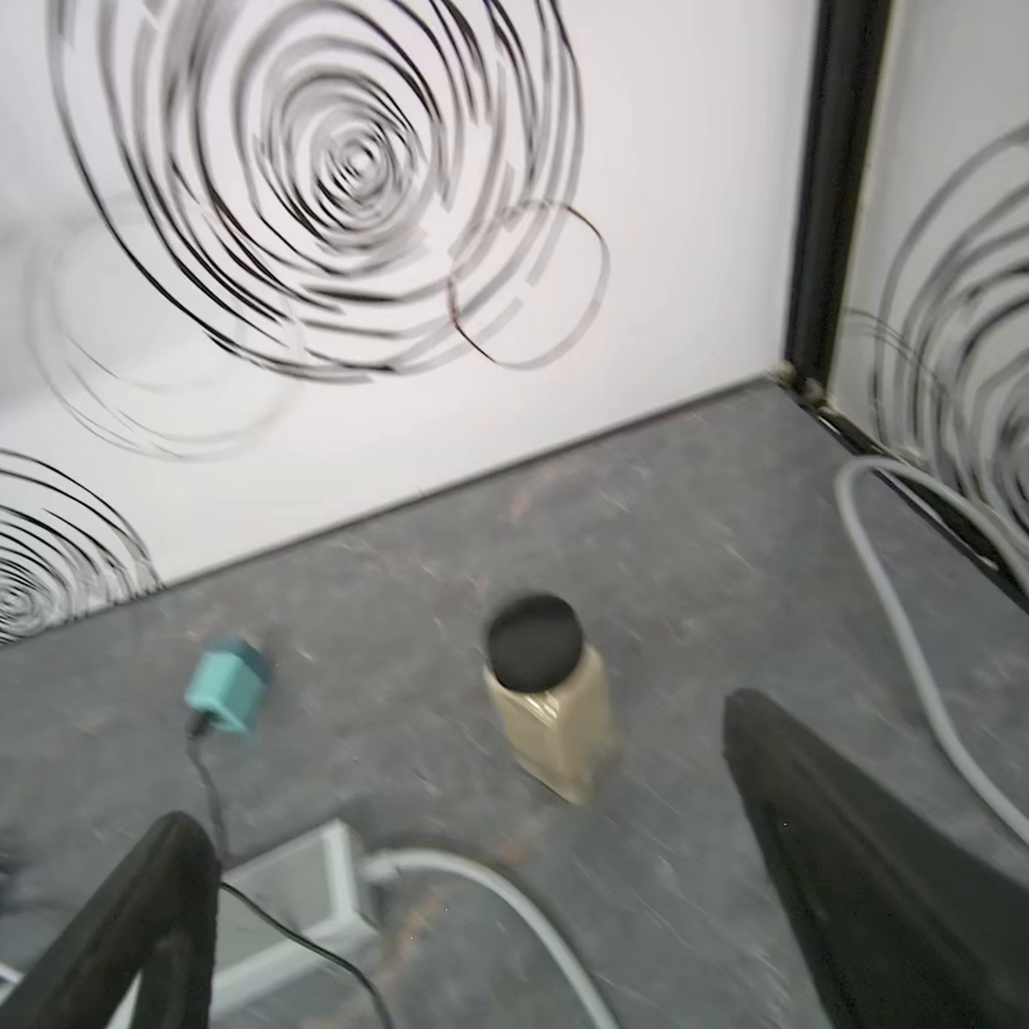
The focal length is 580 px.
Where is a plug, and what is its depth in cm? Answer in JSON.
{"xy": [235, 673], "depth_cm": 40.1}
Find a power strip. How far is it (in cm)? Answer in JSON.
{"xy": [303, 884], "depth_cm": 27.8}
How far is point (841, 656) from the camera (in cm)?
32.6
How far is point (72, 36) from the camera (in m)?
0.34
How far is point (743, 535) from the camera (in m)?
0.41
